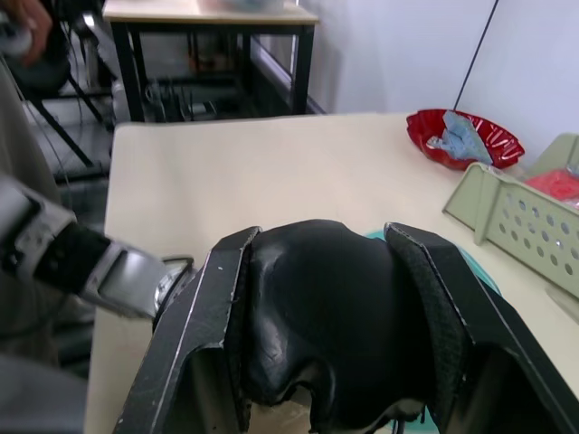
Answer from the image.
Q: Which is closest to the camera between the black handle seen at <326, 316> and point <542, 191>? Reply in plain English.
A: Of the black handle seen at <326, 316> and point <542, 191>, the one in front from the camera's view is the black handle seen at <326, 316>.
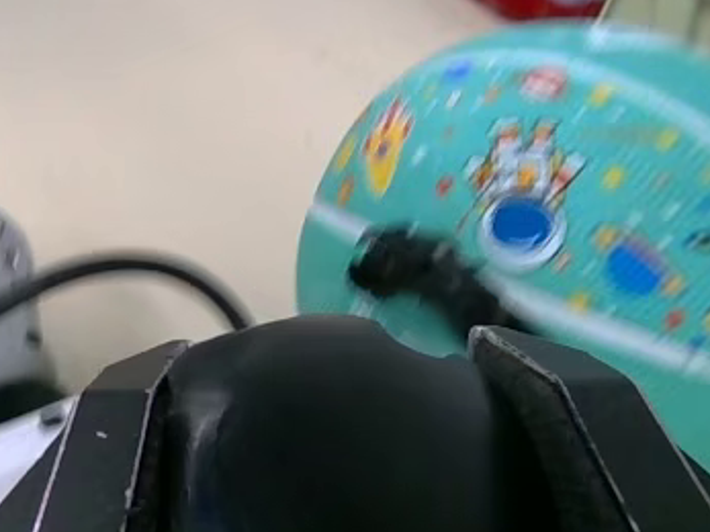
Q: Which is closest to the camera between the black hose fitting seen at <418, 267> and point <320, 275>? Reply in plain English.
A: Of the black hose fitting seen at <418, 267> and point <320, 275>, the one in front from the camera's view is the black hose fitting seen at <418, 267>.
